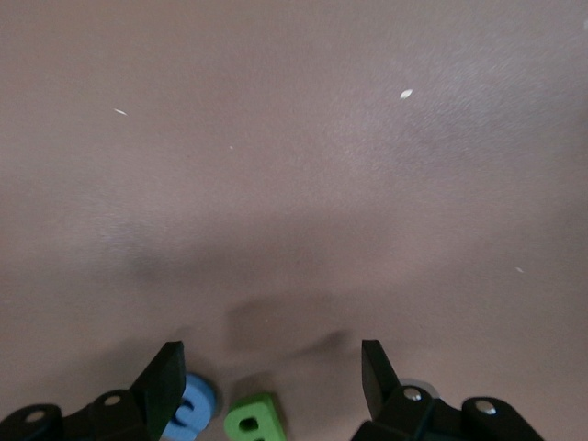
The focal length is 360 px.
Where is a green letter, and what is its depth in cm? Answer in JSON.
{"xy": [255, 418], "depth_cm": 17.9}
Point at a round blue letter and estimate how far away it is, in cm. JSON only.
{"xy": [193, 410], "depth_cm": 17.4}
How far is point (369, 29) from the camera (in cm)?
15.9
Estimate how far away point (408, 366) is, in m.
0.173
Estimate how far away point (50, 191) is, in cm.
17.4
